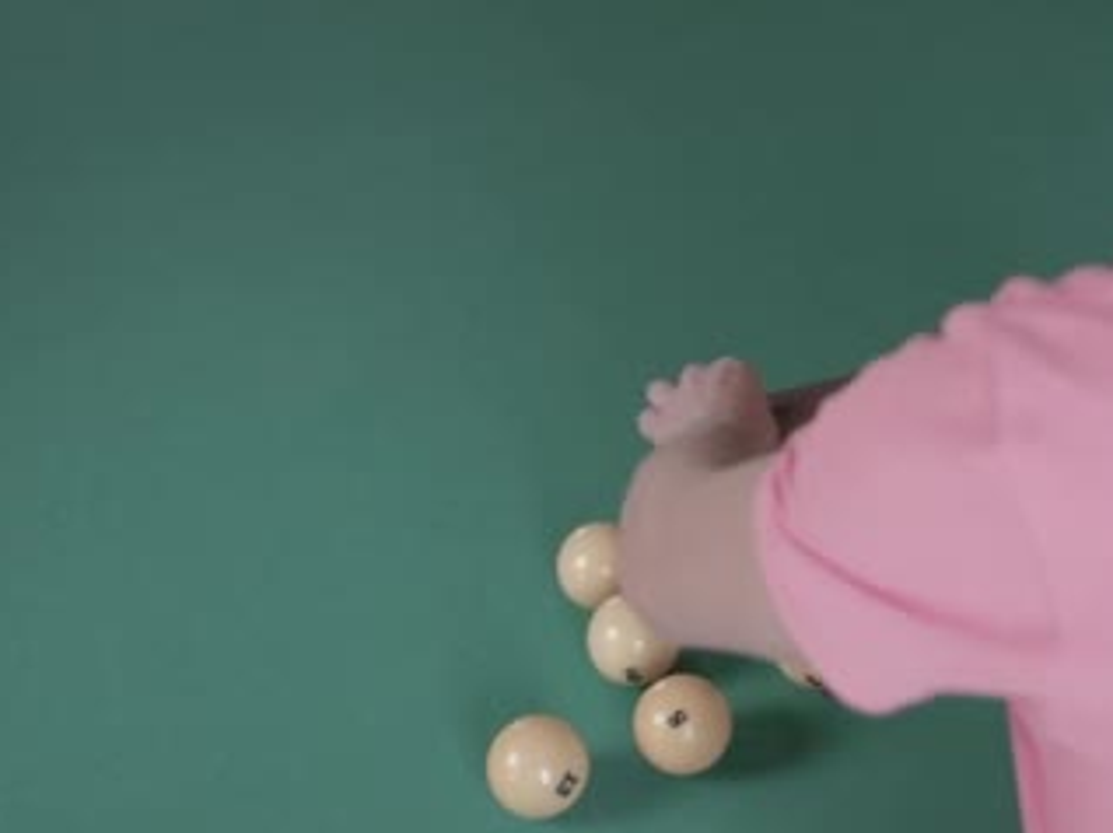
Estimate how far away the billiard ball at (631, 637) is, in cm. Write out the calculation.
Edges: (593, 610), (662, 676)
True size ≈ 7.1 cm
Apparent size = √((662 - 593)² + (676 - 610)²) = 95 px
Focal length ≈ 1840 px
Distance from the camera = focal length · true size / apparent size = 1840 · 7.1 / 95 = 137.5 cm
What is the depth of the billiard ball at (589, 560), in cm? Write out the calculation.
Edges: (588, 522), (588, 610)
True size ≈ 6.8 cm
Apparent size = 610 - 522 = 88 px
Distance from the camera = focal length · true size / apparent size = 1840 · 6.8 / 88 = 142.2 cm
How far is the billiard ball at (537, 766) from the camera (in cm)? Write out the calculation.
Edges: (537, 713), (537, 820)
True size ≈ 7.3 cm
Apparent size = 820 - 713 = 107 px
Distance from the camera = focal length · true size / apparent size = 1840 · 7.3 / 107 = 125.5 cm
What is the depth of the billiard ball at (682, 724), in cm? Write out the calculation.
Edges: (682, 673), (682, 776)
True size ≈ 7.4 cm
Apparent size = 776 - 673 = 103 px
Distance from the camera = focal length · true size / apparent size = 1840 · 7.4 / 103 = 132.2 cm
